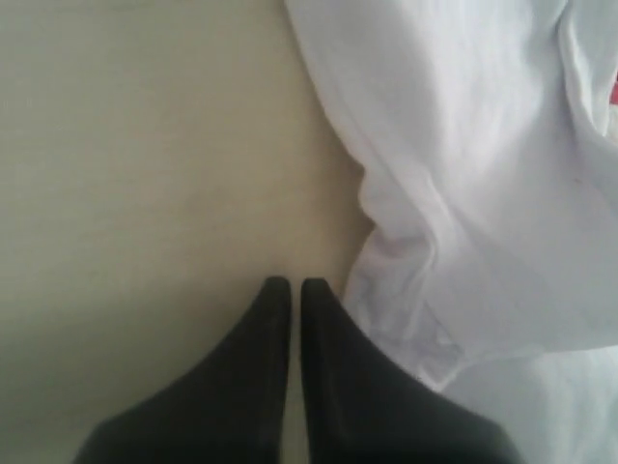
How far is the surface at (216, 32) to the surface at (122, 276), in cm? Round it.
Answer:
~6 centimetres
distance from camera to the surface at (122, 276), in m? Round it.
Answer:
~0.11 metres
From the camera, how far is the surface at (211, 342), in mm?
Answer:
~118 millimetres
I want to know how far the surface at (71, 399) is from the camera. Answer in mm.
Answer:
~104 millimetres
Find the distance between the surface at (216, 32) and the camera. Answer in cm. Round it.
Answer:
~12 centimetres
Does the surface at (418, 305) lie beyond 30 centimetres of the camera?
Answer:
no
